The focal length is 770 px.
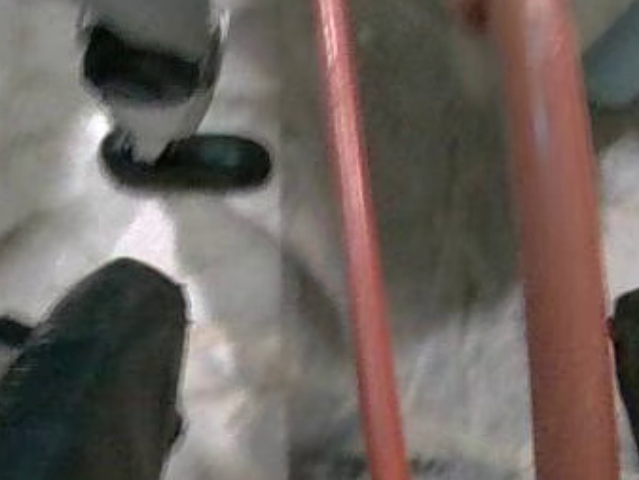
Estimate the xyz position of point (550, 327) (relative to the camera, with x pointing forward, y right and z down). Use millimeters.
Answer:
(92, 28, 11)

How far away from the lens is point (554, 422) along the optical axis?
92mm

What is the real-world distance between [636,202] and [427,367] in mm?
308

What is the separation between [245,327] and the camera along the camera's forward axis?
2.704 ft

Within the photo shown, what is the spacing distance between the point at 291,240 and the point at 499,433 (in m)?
0.306

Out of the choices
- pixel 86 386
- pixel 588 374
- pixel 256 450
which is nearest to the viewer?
pixel 86 386

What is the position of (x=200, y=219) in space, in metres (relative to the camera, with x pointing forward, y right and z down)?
(0.849, -0.130, -0.022)

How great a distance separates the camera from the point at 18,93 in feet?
2.936

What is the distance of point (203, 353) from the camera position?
2.687ft

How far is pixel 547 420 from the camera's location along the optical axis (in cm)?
9.3

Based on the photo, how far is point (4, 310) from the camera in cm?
83.2

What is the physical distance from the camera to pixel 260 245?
84.3cm

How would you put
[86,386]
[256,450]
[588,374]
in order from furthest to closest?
[256,450] → [588,374] → [86,386]

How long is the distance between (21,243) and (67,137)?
13.0 cm

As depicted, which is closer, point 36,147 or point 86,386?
point 86,386

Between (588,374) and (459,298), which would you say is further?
(459,298)

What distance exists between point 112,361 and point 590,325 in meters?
0.055

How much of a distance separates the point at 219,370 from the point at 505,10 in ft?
2.433

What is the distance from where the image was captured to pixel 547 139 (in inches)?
3.81

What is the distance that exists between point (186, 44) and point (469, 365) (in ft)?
1.601

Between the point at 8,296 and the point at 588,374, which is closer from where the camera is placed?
the point at 588,374

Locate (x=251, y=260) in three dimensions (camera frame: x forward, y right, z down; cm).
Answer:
(83.9, -7.4, 2.3)

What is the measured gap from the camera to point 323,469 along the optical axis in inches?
31.58
